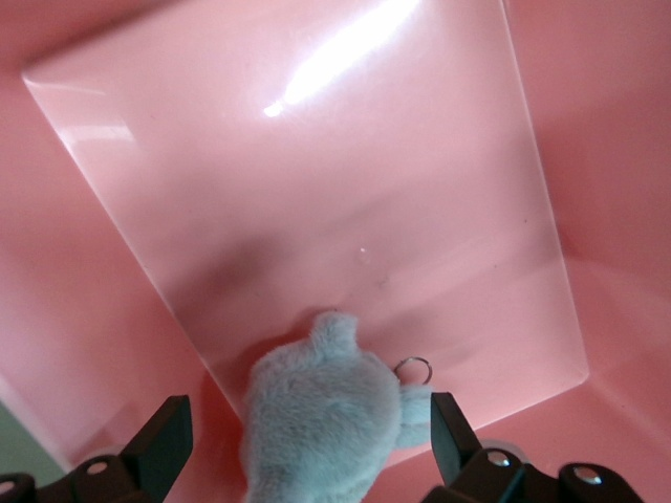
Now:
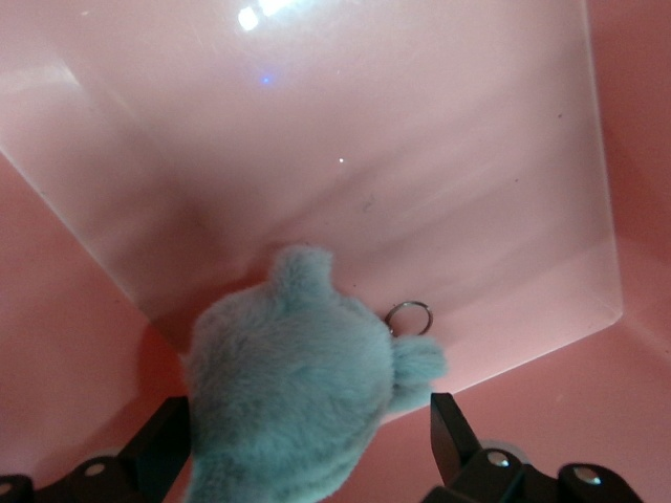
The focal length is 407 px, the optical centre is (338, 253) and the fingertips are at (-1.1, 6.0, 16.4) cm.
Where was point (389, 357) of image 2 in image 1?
[398, 400]
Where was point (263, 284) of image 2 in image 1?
[306, 339]
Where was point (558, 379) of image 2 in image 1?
[536, 429]
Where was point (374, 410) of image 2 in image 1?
[387, 439]
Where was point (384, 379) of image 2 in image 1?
[394, 416]
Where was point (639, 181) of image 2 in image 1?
[588, 274]
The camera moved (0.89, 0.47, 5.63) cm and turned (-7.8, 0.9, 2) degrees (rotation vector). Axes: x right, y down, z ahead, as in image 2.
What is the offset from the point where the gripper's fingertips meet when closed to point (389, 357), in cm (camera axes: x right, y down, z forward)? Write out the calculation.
Match in image 1: (398, 400)
Lens distortion: small
Without the rotation = (398, 400) rotated by (7.8, -0.9, -2) degrees = (393, 338)
Disparity in y = 338 - 357 = -19 px
Pixels from centre = 338 - 253 = 85 px
Depth = (focal length × move down - pixels from centre × move ahead) / disparity = (407 × 0.47 - 85 × 5.63) / (-19) = (191.29 - 478.55) / (-19) = -287.26 / (-19) = 15.1 cm
Right of the camera = (x - centre x) × depth / focal length = (389 - 338) × 15.1 / 407 = 1.9 cm
Down from the camera = (y - centre y) × depth / focal length = (357 - 253) × 15.1 / 407 = 3.9 cm
From the fingertips = (right, down, depth) - fingertips = (1.9, 3.9, 15.1) - (-1.1, 6.0, 16.4) = (3.0, -2.1, -1.3) cm
Would closing now pinch that exact spot? no
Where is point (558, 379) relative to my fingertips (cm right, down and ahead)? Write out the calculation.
Match in image 1: (536, 429)
Lens distortion: small
Without the rotation = (536, 429) rotated by (7.8, -0.9, -2) degrees = (524, 359)
Disparity in x = 524 - 558 = -34 px
Pixels from centre = 524 - 338 = 186 px
Depth = (focal length × move right - pixels from centre × move ahead) / disparity = (407 × 0.89 - 186 × 5.63) / (-34) = (362.23 - 1047.18) / (-34) = -684.95 / (-34) = 20.1 cm
Right of the camera ≈ 11.0 cm
Down from the camera ≈ 6.4 cm
From the fingertips = (right, down, depth) - fingertips = (11.0, 6.4, 20.1) - (-1.1, 6.0, 16.4) = (12.1, 0.4, 3.7) cm
Would closing now pinch that exact spot? no
